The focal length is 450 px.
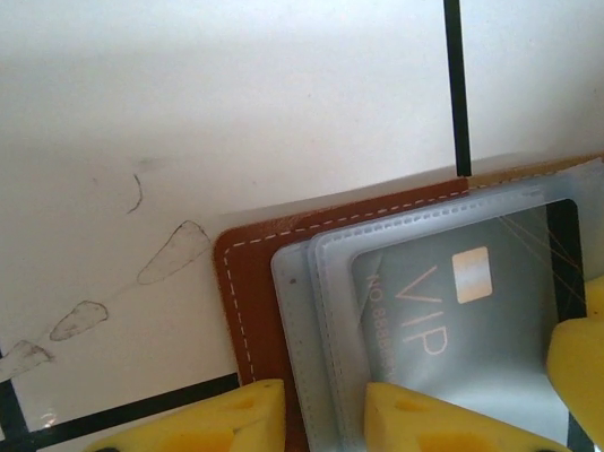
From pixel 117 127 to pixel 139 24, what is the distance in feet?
0.059

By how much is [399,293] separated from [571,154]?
0.060 meters

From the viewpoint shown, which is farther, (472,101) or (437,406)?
(472,101)

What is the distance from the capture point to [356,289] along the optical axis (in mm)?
88

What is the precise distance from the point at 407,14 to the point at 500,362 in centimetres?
7.8

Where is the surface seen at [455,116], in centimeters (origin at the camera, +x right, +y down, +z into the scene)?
(3.4, -2.4, 9.8)

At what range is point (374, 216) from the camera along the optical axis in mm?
90

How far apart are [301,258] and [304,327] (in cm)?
1.4

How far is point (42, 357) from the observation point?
8.2 centimetres

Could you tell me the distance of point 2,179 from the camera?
0.250 feet

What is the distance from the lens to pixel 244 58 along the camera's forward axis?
0.084 meters

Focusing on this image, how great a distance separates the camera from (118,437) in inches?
2.64

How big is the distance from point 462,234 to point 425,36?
42 millimetres

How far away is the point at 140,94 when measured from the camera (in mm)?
80

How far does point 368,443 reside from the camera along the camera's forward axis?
0.088m

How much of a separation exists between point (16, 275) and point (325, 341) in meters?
0.057

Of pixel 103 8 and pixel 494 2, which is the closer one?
pixel 103 8

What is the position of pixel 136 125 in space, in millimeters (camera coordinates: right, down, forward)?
(-29, -18, 81)

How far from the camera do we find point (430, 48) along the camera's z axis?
0.094m

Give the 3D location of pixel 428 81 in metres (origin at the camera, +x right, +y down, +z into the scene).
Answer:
(0.027, -0.031, 0.095)
